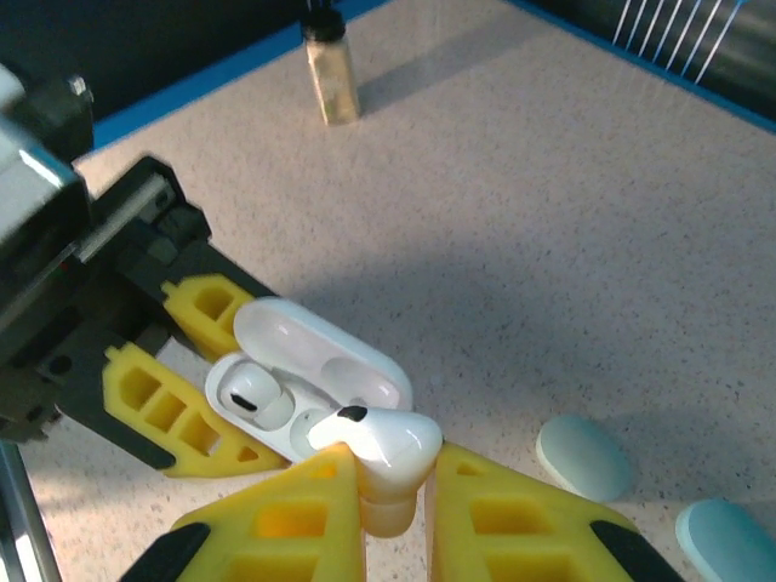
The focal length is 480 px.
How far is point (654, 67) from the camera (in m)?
0.543
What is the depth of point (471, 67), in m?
0.560
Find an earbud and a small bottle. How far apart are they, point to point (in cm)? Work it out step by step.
Earbud: pixel (394, 445), depth: about 8.4 cm
Small bottle: pixel (327, 47), depth: about 45.2 cm
Gap across the image: about 27.1 cm
Depth gap = 45.2 - 8.4 = 36.8 cm
Distance = sqrt(gap across the image^2 + depth gap^2) = sqrt(27.1^2 + 36.8^2) = 45.7 cm
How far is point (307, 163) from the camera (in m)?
0.499
